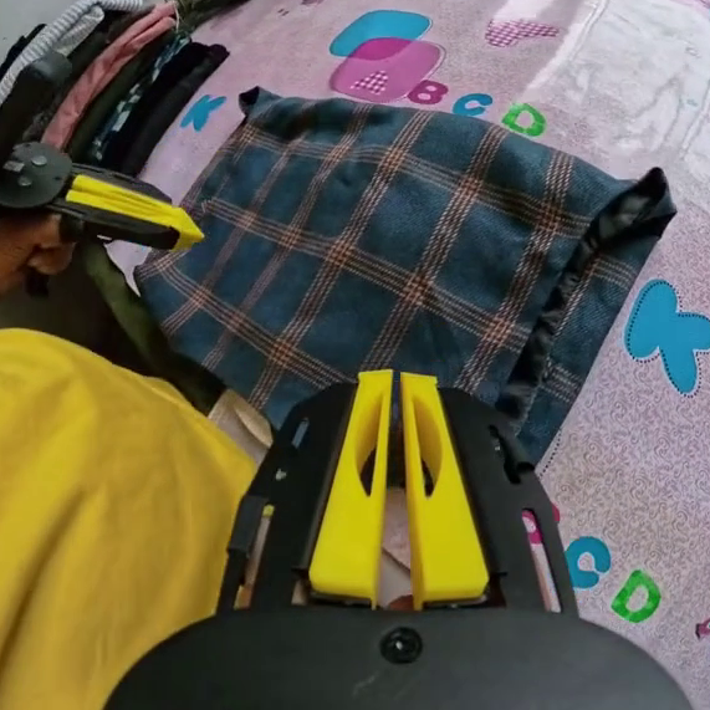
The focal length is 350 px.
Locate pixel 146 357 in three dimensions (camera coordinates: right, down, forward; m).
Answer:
(-0.273, 0.001, 0.413)

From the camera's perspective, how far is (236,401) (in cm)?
32.3

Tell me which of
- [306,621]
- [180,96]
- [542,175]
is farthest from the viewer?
[180,96]

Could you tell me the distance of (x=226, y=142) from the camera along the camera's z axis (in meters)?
0.394

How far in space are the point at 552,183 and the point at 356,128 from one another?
20.0 cm

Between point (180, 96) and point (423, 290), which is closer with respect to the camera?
point (423, 290)

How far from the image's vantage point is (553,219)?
0.214 metres

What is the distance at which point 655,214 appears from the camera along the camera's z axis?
0.604ft

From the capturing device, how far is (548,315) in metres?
0.221

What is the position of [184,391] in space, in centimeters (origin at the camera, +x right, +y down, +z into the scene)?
(-19.5, 3.9, 37.1)

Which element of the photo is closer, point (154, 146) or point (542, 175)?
point (542, 175)

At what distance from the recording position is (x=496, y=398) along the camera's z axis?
0.225 metres

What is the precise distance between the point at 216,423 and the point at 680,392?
1.381 ft

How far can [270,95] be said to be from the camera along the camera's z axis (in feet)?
1.218

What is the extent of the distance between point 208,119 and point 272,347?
0.428 metres

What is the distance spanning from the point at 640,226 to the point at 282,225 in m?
0.315

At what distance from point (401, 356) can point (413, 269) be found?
0.219 feet

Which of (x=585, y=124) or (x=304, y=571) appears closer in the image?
(x=304, y=571)

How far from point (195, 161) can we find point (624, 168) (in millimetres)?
532

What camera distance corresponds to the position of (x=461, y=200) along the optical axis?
9.80 inches

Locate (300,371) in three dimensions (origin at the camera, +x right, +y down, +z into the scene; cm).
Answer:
(-4.5, 1.3, 28.5)

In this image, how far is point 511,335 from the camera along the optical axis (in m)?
0.227

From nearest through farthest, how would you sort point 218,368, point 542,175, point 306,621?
point 306,621 < point 542,175 < point 218,368
